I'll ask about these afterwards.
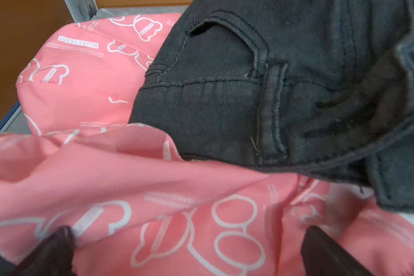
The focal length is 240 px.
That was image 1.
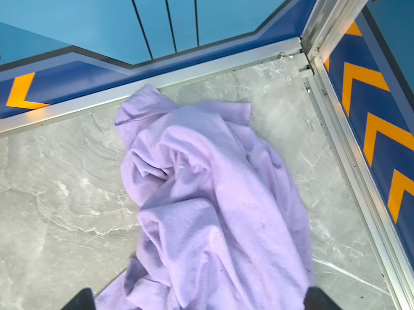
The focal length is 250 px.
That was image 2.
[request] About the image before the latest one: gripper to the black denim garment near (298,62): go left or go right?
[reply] It's right for the black denim garment near (298,62).
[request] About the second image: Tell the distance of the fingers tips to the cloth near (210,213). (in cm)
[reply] It's 18.0 cm.
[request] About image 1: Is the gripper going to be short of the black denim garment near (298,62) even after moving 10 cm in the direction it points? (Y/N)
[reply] N
